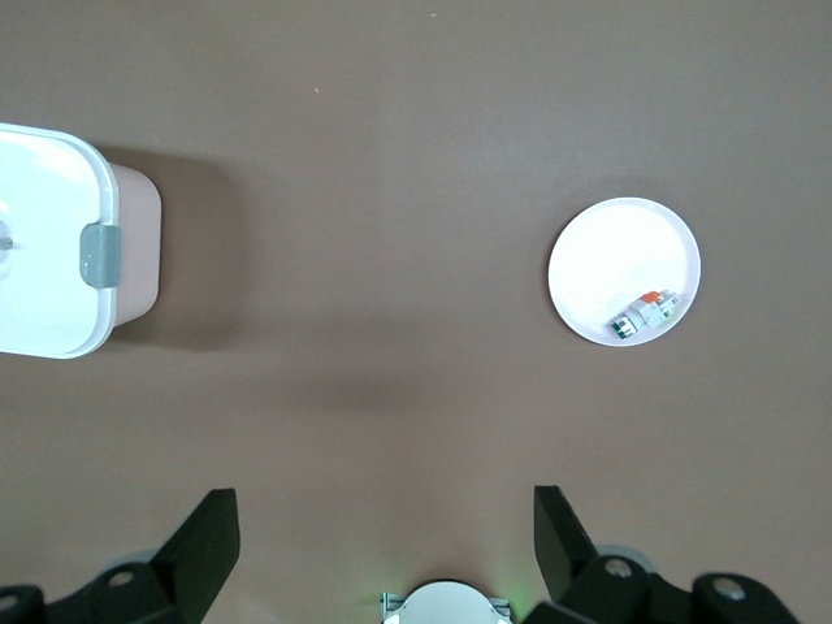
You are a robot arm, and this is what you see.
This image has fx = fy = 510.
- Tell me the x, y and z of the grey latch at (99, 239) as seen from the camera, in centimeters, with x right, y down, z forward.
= -32.8, -7.6, 51.1
